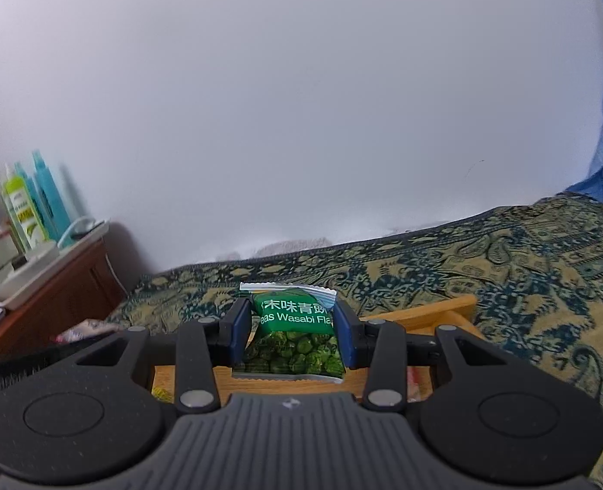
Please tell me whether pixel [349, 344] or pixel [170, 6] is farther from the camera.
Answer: pixel [170, 6]
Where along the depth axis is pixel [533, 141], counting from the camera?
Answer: 414 mm
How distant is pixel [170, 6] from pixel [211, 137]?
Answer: 239 mm
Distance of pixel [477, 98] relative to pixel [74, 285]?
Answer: 715 mm
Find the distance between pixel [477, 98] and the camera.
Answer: 401 mm
